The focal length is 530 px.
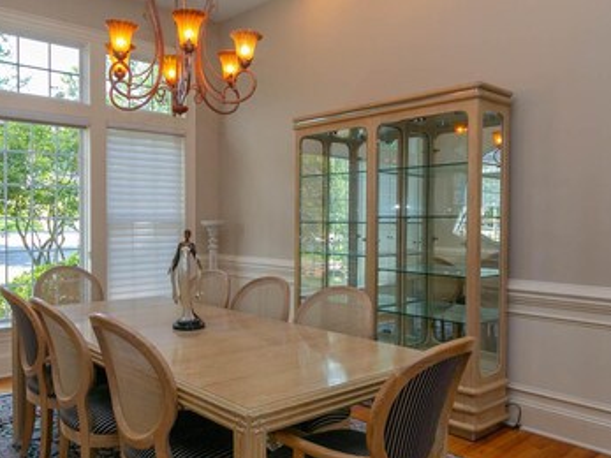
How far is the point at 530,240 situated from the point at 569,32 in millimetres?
1191

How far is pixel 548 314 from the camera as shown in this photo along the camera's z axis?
3358mm

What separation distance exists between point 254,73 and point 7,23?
2.15 meters

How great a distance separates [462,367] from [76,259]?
12.3 feet

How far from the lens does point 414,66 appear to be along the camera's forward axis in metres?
3.90

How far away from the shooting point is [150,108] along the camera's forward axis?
487 cm

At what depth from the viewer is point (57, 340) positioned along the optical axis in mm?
2089

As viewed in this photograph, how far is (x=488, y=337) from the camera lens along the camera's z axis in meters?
3.45

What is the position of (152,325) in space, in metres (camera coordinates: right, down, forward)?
(-0.79, 0.49, 2.65)

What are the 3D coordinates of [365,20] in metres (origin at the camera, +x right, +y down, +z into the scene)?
(0.43, -1.58, 4.17)

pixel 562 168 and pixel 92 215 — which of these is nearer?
pixel 562 168

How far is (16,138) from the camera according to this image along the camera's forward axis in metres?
4.06

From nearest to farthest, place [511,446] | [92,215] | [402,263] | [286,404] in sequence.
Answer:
1. [286,404]
2. [511,446]
3. [402,263]
4. [92,215]

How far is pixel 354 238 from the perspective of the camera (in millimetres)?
3939

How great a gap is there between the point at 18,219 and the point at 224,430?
3034 mm

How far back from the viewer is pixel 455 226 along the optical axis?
3.47 meters

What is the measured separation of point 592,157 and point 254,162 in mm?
2768

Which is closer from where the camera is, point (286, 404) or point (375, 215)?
point (286, 404)

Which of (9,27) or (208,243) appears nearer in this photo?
(9,27)

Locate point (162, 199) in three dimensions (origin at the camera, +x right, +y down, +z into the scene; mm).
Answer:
(-1391, -280, 5013)

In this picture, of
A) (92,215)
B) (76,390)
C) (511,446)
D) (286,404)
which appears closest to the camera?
(286,404)

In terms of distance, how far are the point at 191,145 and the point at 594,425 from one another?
3.84 metres

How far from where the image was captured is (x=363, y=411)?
3610mm
